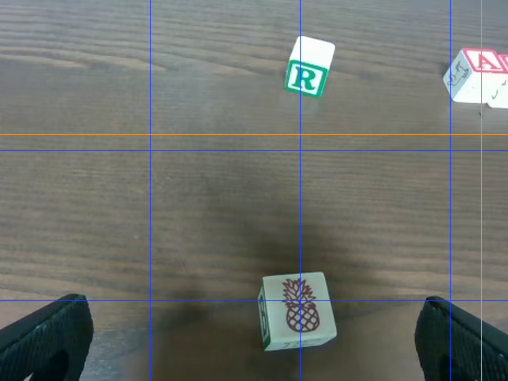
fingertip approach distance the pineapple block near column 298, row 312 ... 4.7 cm
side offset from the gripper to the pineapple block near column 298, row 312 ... right 2.2 cm
